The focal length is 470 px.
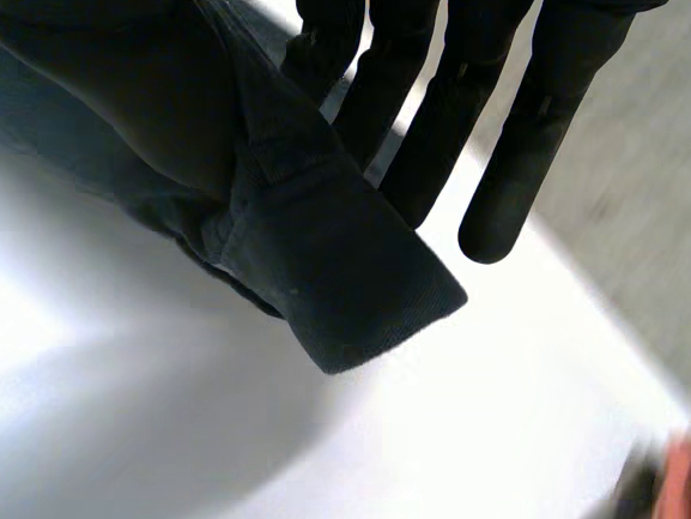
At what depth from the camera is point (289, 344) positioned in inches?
11.44

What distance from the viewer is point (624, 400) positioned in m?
0.46

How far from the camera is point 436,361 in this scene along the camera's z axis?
35.1cm

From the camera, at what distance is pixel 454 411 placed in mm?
331

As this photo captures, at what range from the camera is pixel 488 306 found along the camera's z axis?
428 mm

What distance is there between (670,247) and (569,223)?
11.5cm

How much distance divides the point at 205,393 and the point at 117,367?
0.149 feet

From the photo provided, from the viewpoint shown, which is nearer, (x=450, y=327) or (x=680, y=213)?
(x=450, y=327)

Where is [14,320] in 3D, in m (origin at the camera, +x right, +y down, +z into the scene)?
(-0.156, 0.029, 0.219)

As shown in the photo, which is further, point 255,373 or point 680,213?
point 680,213

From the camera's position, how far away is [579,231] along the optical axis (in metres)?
0.62

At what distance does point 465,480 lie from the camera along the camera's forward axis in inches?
11.84

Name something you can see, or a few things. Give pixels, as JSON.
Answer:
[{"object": "cuff-like hem", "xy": [321, 263]}]

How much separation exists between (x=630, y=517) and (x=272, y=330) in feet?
1.00

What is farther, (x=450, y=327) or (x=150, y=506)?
(x=450, y=327)

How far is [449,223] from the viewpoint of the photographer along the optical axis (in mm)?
502

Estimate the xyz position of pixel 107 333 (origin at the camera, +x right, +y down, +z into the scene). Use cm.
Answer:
(-12.1, 3.8, 23.7)

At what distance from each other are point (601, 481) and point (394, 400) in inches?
7.48
